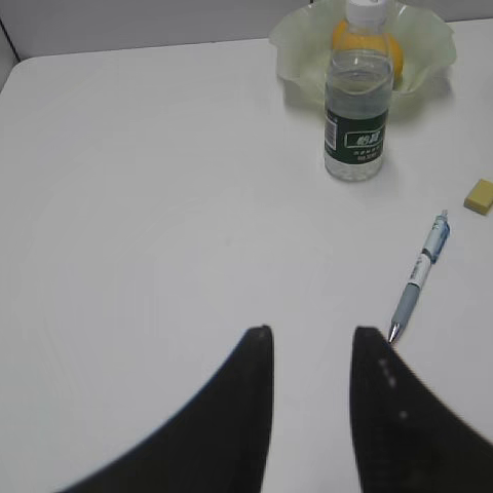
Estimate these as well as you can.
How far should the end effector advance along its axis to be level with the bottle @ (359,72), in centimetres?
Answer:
approx. 33.9 centimetres
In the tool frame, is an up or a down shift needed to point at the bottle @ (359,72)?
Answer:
up
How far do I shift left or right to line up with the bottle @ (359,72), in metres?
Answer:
0.046 metres to the right
